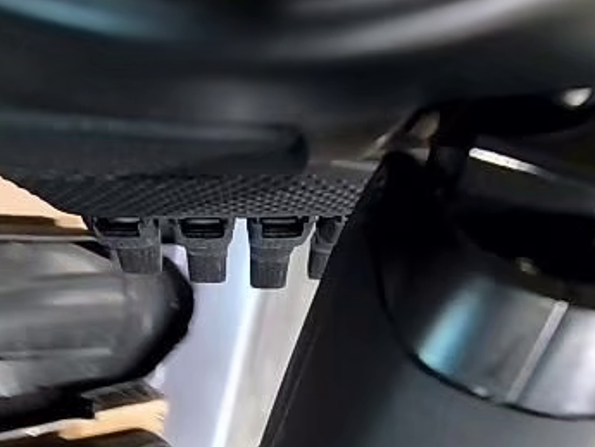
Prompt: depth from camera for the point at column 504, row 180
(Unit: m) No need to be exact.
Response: Somewhere near 0.05 m.

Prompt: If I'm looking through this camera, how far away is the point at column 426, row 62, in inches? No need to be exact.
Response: 2 in or so.

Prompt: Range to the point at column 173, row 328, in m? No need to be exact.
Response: I'd say 0.47 m.

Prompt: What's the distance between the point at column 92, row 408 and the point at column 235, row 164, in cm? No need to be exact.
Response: Approximately 40 cm.

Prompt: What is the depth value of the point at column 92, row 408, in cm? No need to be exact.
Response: It's about 39 cm away.

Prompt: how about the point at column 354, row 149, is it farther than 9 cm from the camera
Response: no

